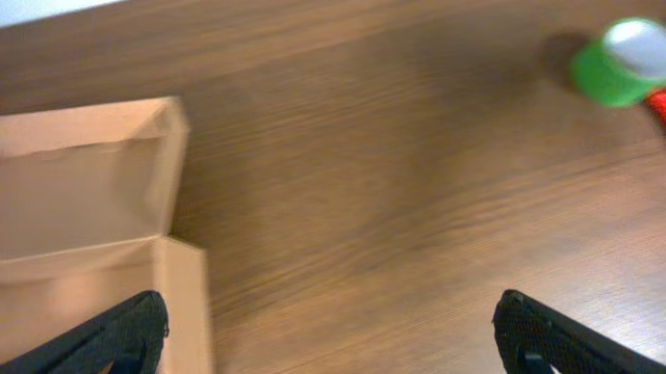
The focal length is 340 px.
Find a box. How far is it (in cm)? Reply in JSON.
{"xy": [91, 157], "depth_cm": 37.2}
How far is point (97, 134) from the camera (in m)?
0.349
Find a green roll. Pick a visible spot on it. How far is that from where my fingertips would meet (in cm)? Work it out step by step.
Where the fingertips would meet: pixel (330, 307), depth: about 9.5 cm
Green roll: pixel (618, 69), depth: about 38.1 cm
Forward = object depth - fingertip depth = 38.1 - 9.5 = 28.6 cm
Right of the fingertips: about 32.5 cm
Down from the fingertips: about -16.9 cm
Distance = sqrt(forward^2 + right^2 + down^2) = sqrt(28.6^2 + 32.5^2 + (-16.9)^2) = 46.5 cm
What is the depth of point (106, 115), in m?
0.326
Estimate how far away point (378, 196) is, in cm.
37.1
